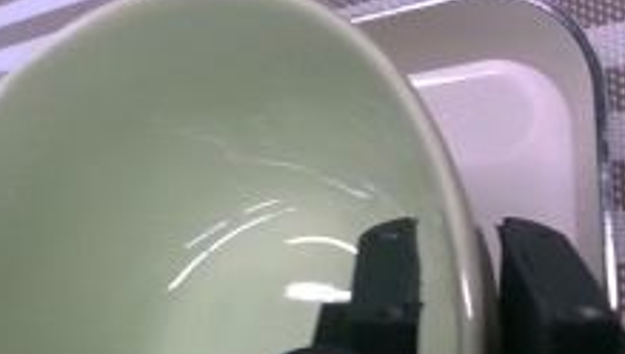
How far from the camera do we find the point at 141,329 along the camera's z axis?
6.63 inches

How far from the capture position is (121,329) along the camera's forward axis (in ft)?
0.55

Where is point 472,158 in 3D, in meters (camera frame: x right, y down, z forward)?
(0.038, -0.004, 0.143)

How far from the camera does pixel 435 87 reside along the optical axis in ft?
0.51

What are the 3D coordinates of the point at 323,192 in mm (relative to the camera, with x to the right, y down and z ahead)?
(3, 4, 156)

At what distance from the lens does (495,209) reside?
13.5 cm

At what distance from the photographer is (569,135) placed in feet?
0.43

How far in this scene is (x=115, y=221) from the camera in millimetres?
161

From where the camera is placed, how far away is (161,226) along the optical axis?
0.548ft

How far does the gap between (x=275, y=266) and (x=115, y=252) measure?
4.0cm

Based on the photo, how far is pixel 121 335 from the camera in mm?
167
